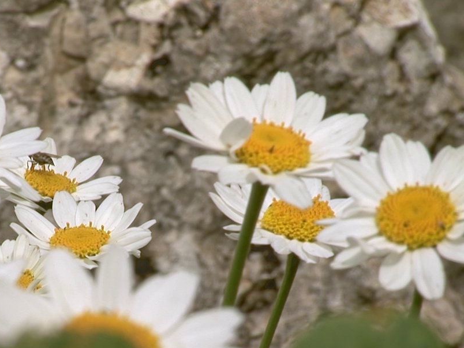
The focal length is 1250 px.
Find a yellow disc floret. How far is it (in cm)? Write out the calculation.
Location: (121, 330)
Edges: (77, 315), (160, 347)
Apparent size = sqrt((160 - 77)**2 + (347 - 315)**2) = 89 px
True size ~ 1.3 cm
Distance = focal length * true size / apparent size = 1250 * 1.3 / 89 = 18.3 cm
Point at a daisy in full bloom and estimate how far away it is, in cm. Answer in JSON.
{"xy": [134, 321], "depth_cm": 18.3}
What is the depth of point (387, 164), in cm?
23.1
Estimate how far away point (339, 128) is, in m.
0.243
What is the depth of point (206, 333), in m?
0.178
